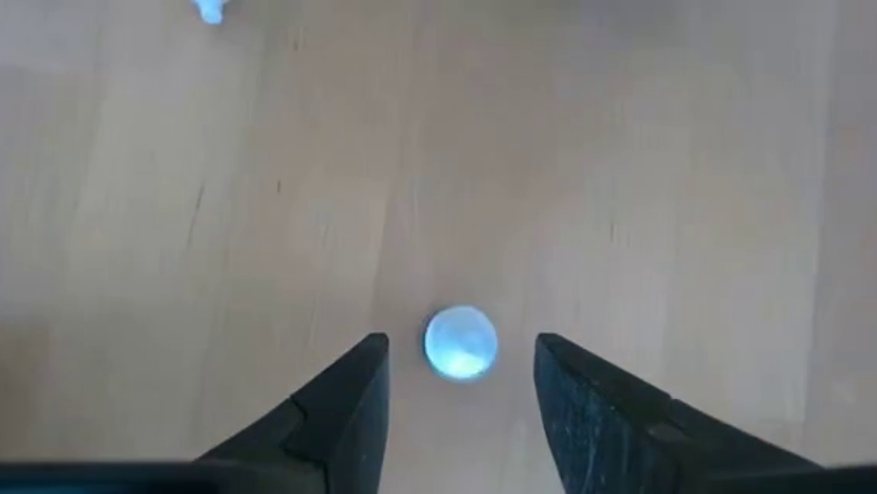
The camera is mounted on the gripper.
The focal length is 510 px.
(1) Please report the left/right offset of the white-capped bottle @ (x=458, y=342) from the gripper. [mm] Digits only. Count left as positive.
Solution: -5
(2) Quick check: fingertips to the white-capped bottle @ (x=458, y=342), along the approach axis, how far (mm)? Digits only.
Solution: 37
